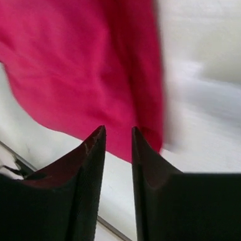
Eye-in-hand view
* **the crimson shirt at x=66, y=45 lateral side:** left
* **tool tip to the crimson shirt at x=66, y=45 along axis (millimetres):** 48
